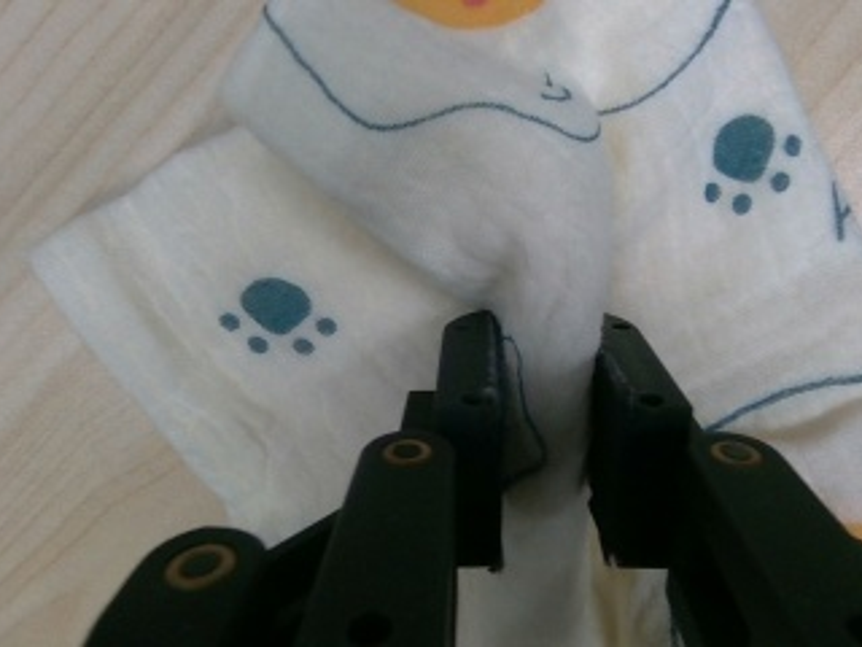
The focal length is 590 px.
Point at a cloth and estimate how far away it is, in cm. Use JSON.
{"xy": [537, 160], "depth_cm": 8.8}
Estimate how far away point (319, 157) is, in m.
0.09
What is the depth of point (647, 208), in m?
0.09
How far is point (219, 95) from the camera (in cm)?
10.3
